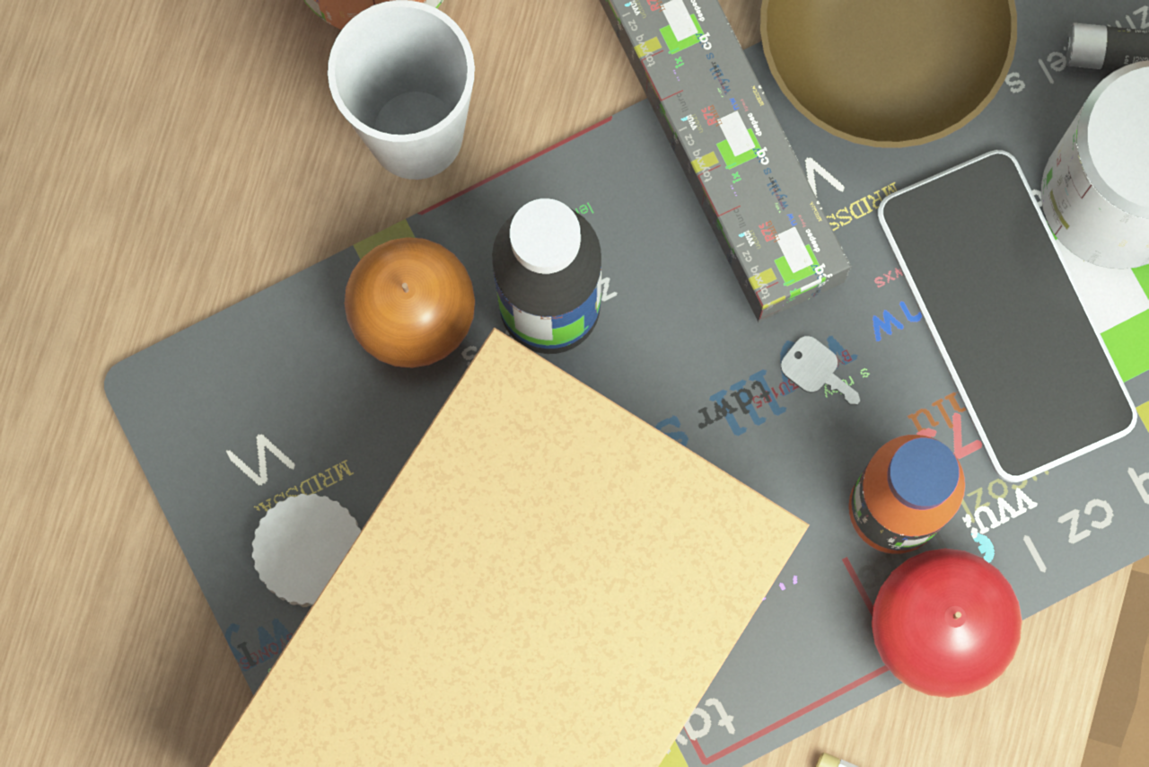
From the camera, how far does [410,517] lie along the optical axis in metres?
1.247

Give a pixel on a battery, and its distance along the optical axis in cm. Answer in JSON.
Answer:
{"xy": [1105, 47], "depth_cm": 135.3}

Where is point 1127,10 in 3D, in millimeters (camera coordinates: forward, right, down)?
(1378, 272, -183)

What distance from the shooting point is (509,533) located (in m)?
1.245

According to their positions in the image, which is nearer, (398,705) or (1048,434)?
(398,705)

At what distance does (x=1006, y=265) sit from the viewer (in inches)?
53.04

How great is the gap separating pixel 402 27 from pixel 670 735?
346 mm

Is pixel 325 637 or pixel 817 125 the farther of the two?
pixel 817 125

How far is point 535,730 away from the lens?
1.230 meters

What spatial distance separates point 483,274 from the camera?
4.450ft

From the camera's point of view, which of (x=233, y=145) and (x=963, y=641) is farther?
(x=233, y=145)

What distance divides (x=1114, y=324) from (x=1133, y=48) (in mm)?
134

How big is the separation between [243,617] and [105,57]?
0.285 meters

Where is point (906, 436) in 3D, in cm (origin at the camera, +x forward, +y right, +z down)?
(125.5, 14.8, 2.4)

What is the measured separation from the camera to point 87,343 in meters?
1.354

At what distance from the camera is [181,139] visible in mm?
1372

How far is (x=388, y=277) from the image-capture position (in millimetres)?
1300

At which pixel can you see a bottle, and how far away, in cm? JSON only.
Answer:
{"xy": [548, 277], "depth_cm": 122.1}

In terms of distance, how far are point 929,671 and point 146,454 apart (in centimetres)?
38.4
